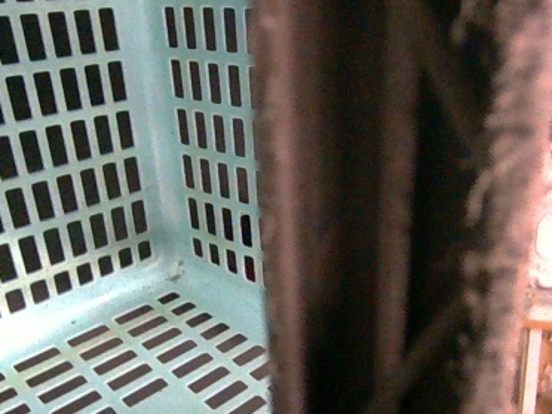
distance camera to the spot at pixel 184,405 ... 28.6 centimetres.
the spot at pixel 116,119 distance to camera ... 33.5 centimetres.
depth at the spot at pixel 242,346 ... 32.1 centimetres.
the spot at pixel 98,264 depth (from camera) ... 35.2 centimetres.
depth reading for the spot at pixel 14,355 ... 32.4 centimetres.
